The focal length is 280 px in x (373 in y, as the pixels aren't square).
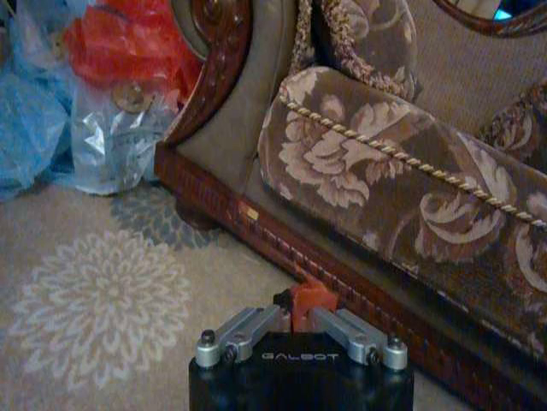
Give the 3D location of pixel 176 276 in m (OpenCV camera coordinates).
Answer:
(-0.259, 0.132, 0.709)

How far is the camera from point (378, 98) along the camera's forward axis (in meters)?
0.56

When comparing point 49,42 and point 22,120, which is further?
point 49,42

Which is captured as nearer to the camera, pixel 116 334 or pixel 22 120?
pixel 116 334

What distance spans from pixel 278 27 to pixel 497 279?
0.56m

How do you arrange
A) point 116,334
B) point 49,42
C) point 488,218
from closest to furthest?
point 488,218
point 116,334
point 49,42

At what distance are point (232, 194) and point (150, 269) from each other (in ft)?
0.81

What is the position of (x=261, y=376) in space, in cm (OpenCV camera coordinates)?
(-0.7, 5.5, 12.1)

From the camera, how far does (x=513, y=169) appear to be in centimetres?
51.3

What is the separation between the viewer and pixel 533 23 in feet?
3.75

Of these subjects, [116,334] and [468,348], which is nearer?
[116,334]

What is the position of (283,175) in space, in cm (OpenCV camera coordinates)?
(1.2, -5.1, 59.0)

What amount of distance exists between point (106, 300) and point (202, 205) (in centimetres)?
28.4

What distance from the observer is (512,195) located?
48.9 centimetres

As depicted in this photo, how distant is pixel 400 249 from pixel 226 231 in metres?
0.53

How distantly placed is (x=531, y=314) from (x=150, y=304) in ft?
2.48

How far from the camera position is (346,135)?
0.54 m

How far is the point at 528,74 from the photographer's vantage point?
1114mm

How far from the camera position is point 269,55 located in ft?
1.99

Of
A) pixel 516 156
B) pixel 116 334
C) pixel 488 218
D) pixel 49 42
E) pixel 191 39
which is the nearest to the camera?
pixel 488 218

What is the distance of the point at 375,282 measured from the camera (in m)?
0.69

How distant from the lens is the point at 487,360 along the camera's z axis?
64.4 centimetres

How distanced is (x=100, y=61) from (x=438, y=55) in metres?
1.24
